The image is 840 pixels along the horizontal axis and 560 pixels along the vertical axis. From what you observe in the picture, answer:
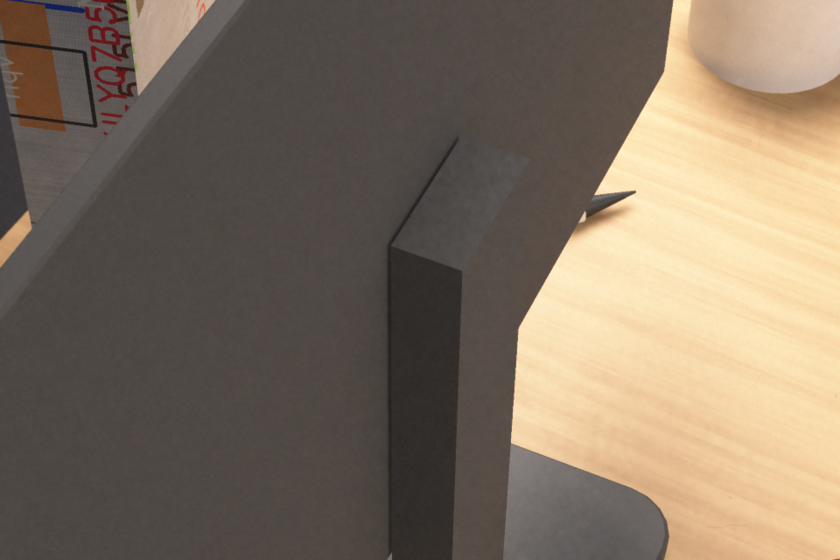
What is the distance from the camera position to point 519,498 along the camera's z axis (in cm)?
93.3

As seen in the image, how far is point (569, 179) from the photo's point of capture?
87.5cm

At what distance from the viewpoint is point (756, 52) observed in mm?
1104

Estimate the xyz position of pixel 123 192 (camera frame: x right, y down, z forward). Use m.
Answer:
(-0.067, -0.020, 0.472)

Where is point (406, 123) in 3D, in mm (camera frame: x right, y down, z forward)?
(-4, -48, 646)

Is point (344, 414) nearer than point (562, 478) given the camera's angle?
Yes

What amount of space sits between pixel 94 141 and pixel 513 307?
0.192 m

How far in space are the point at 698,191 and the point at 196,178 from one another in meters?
0.600

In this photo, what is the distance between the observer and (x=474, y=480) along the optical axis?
0.774m

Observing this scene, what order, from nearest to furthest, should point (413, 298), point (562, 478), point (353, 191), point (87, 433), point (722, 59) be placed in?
point (87, 433) < point (353, 191) < point (413, 298) < point (562, 478) < point (722, 59)

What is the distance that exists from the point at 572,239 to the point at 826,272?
0.127 m

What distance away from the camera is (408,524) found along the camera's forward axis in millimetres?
778

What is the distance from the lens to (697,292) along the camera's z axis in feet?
3.372

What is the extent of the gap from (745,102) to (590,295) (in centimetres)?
16.4

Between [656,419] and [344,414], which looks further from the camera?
[656,419]

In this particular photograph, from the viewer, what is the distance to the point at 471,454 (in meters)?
0.755

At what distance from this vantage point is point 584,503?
3.056 feet

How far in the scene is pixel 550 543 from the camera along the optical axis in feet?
3.008

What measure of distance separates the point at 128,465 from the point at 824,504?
0.492 metres

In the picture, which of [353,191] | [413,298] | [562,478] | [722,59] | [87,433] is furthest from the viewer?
[722,59]

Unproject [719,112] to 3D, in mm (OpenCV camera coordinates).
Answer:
(159, -89, 1112)

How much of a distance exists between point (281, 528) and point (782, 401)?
38.6cm

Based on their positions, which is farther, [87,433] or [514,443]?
[514,443]
